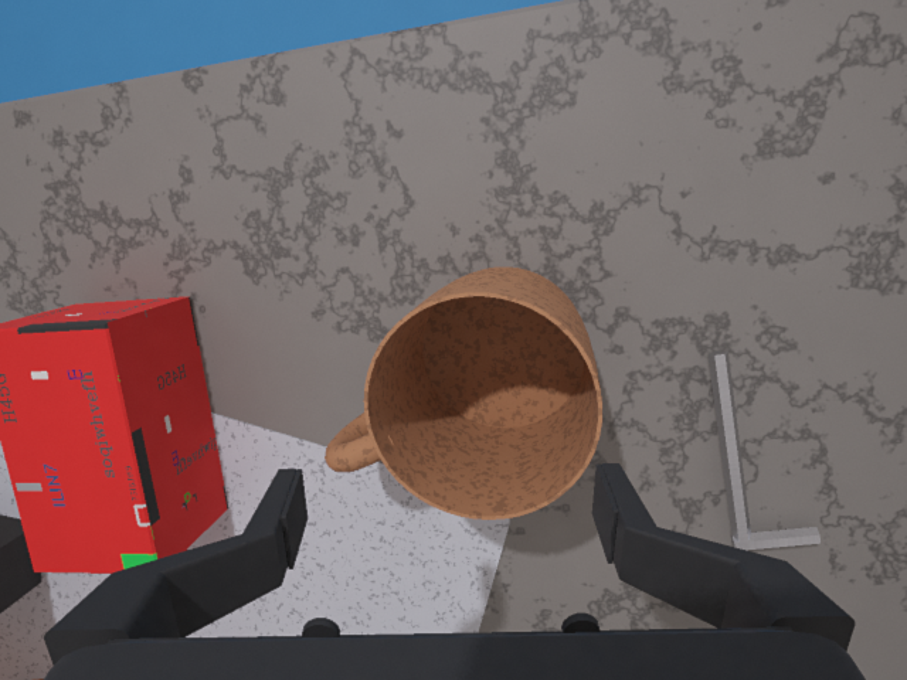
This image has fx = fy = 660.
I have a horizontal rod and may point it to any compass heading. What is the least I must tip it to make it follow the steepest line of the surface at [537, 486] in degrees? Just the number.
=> 90
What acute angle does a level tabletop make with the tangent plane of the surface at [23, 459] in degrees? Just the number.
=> 0
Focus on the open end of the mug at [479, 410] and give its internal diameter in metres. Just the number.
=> 0.069
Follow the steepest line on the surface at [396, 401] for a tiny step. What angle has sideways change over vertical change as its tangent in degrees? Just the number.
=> 1
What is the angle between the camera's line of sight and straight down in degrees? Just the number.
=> 17
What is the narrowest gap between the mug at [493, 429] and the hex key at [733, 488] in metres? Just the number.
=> 0.045
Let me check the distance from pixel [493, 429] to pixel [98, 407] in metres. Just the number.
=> 0.150
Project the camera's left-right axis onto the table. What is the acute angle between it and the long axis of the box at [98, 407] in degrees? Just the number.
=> 85
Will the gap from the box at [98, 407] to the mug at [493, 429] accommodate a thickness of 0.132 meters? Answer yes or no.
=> No.
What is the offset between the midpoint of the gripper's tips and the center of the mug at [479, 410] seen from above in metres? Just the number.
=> 0.005
